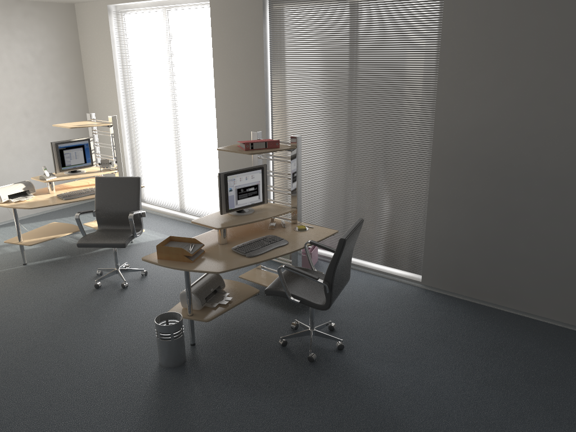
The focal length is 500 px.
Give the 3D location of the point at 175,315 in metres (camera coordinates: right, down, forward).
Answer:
(-0.88, 0.78, 3.90)

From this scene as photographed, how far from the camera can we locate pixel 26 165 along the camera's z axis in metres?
7.23

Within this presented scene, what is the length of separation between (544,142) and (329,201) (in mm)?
2261

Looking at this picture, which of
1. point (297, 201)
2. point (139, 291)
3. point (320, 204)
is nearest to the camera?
point (297, 201)

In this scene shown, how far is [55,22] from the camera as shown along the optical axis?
283 inches

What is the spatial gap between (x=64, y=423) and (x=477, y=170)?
12.5 feet

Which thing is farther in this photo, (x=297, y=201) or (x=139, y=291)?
(x=139, y=291)

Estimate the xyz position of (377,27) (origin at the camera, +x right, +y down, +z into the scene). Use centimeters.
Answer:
(85, -179, 473)

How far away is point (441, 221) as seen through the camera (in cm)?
477

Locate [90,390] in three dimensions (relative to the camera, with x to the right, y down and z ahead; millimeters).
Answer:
(-1415, 1249, 3580)

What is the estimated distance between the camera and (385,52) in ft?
15.6

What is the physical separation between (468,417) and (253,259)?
1.89m

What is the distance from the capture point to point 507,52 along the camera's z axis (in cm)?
405

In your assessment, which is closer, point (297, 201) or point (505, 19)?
point (505, 19)

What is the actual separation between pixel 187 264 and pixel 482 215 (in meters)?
2.65

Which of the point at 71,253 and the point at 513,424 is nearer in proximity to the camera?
the point at 513,424

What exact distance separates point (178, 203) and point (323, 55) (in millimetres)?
3183

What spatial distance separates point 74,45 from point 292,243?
5.35 m

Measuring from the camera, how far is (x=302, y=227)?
4587mm

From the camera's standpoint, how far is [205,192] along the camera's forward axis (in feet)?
22.4

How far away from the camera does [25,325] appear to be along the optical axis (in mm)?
4442

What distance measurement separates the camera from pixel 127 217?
5.30 m

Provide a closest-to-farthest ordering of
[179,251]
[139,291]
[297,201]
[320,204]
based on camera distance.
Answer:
[179,251] → [297,201] → [139,291] → [320,204]
